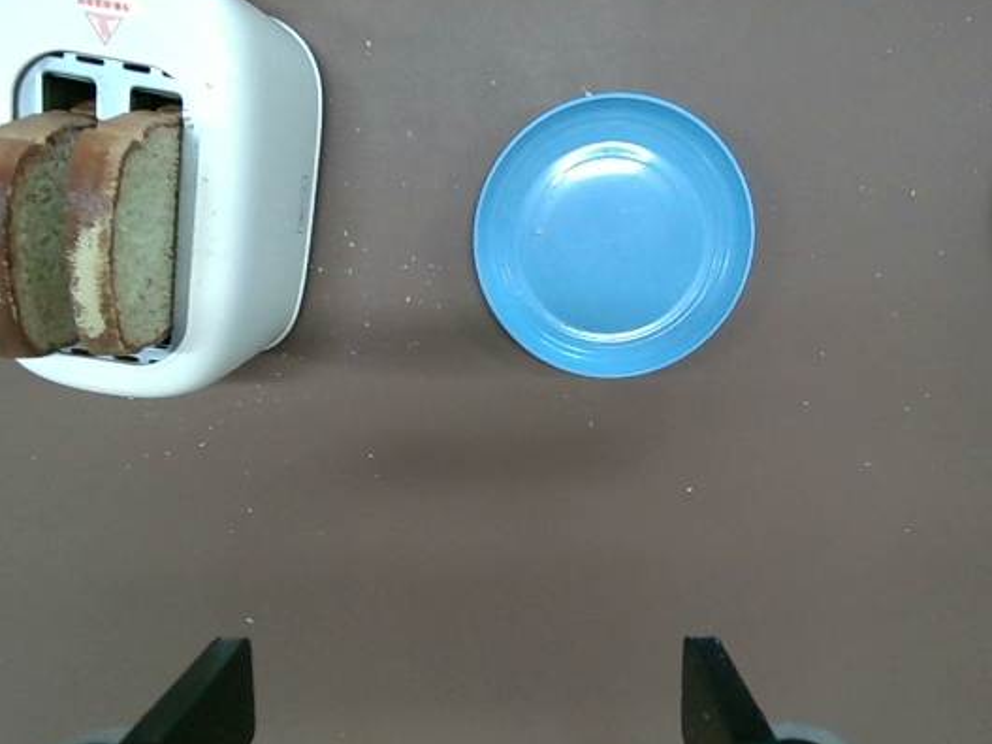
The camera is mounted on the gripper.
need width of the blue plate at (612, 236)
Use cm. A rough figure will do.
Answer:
about 20 cm
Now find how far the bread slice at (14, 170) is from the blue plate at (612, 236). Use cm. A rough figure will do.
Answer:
about 36 cm
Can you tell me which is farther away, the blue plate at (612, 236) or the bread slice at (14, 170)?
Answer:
the blue plate
